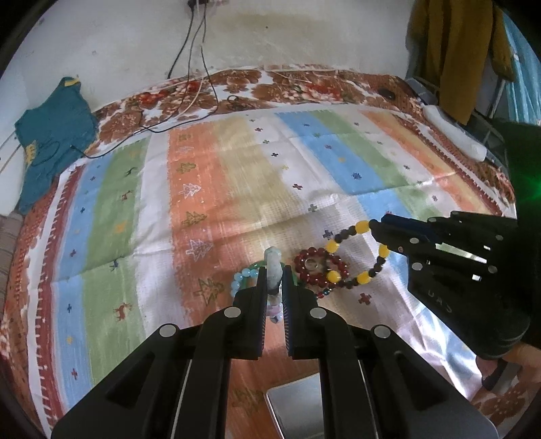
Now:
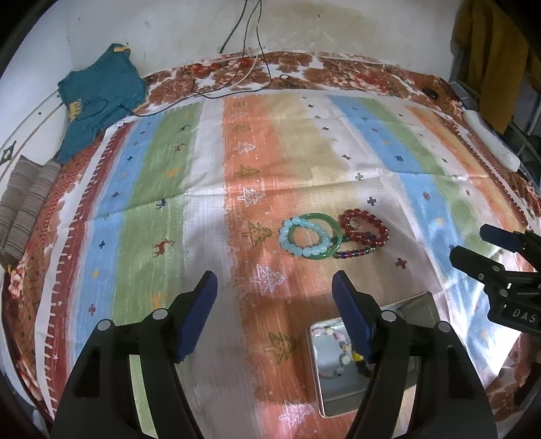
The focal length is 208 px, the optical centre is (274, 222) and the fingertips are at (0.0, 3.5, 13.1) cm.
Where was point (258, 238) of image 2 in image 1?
[211, 296]
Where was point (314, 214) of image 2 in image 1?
[265, 261]
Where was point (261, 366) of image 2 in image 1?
[233, 421]
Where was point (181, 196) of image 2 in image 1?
[130, 256]
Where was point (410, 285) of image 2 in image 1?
[377, 320]
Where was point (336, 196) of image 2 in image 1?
[288, 236]
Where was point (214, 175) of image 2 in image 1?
[161, 226]
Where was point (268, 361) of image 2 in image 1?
[240, 415]
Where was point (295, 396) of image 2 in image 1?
out of view
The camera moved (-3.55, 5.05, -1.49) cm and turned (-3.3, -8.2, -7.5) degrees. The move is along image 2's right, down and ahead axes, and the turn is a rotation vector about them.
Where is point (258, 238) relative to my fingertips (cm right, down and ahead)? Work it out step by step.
Same point in image 1: (211, 296)
Lens distortion: too large to triangulate
Depth ~ 27.8 cm
Right of the camera = (x - centre x) * depth / focal length = (258 - 274) * 27.8 / 208 = -2.1 cm
Down from the camera = (y - centre y) * depth / focal length = (238 - 222) * 27.8 / 208 = 2.1 cm
From the fingertips = (right, down, depth) - fingertips = (-2.1, 2.1, 27.8) - (0.0, 3.5, 13.1) = (-2.1, -1.4, 14.7) cm
Would the fingertips close on that exact spot? no
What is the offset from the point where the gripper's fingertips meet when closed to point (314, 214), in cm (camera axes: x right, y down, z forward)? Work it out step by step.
Same point in image 1: (265, 261)
Lens distortion: small
Without the rotation = (265, 261) rotated by (3.3, 8.2, 7.5) degrees = (290, 249)
Shift in y = 249 - 214 = 35 px
Pixels from centre = 249 - 222 = 27 px
Depth = (focal length * move down - pixels from centre * move ahead) / shift = (208 * 5.05 - 27 * (-1.49)) / 35 = (1050.4 - (-40.23)) / 35 = 1090.63 / 35 = 31.2 cm
Right of the camera = (x - centre x) * depth / focal length = (314 - 274) * 31.2 / 208 = 6.0 cm
Down from the camera = (y - centre y) * depth / focal length = (214 - 222) * 31.2 / 208 = -1.2 cm
From the fingertips = (right, down, depth) - fingertips = (6.0, -1.2, 31.2) - (0.0, 3.5, 13.1) = (6.0, -4.7, 18.1) cm
Would the fingertips close on that exact spot? no
